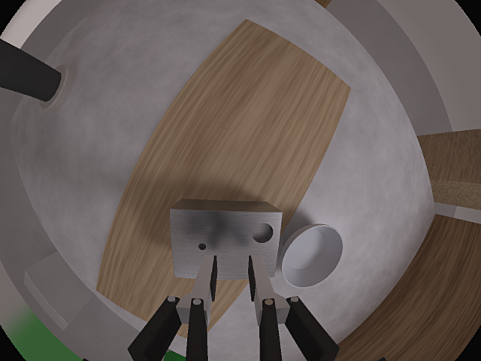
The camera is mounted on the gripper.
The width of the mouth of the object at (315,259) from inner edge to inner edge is 0.089 meters.
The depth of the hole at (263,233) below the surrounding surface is 0.010 meters.
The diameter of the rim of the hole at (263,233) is 0.021 meters.
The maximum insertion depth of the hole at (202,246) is 0.007 meters.
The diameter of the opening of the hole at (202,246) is 0.007 meters.
